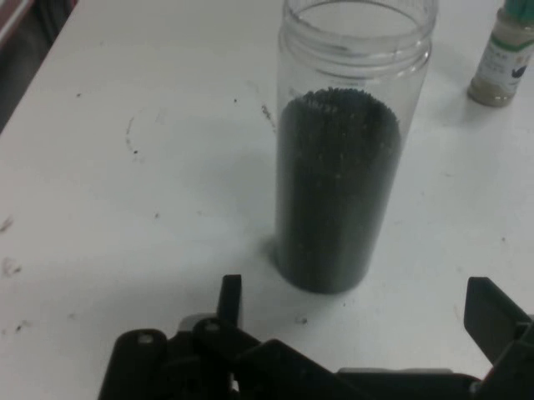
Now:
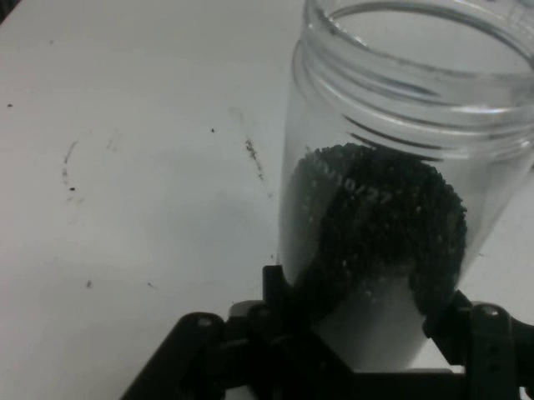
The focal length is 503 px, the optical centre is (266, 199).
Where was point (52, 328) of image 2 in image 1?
[136, 244]
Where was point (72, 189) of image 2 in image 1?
[135, 152]
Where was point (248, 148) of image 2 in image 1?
[263, 112]
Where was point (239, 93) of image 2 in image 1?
[254, 69]
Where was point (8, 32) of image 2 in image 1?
[67, 37]
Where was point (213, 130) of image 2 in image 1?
[235, 100]
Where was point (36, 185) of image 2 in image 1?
[109, 151]
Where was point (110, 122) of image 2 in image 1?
[156, 101]
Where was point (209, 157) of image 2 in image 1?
[234, 120]
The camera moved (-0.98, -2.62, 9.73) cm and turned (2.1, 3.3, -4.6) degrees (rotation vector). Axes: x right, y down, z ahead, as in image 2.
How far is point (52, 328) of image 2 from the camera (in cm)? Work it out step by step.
In image 1: (136, 244)
Lens distortion: small
Without the rotation = (136, 244) rotated by (-2.1, -3.3, 4.6) degrees = (100, 252)
Parallax in y = 252 - 328 = -76 px
Pixels from centre = 252 - 199 = 53 px
Depth = (focal length · move down - pixels from centre · move ahead) / parallax = (503 · (-2.62) - 53 · 9.73) / (-76) = (-1317.86 - 515.69) / (-76) = -1833.55 / (-76) = 24.1 cm
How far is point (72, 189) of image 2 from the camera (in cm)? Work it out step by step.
In image 1: (135, 152)
Lens distortion: small
Without the rotation = (135, 152) rotated by (-2.1, -3.3, 4.6) degrees = (108, 158)
Parallax in x = 108 - 72 = 36 px
Pixels from centre = 108 - 266 = -158 px
Depth = (focal length · move right - pixels from centre · move ahead) / parallax = (503 · (-0.98) - (-158) · 9.73) / 36 = (-492.94 - (-1537.34)) / 36 = 1044.4 / 36 = 29.0 cm
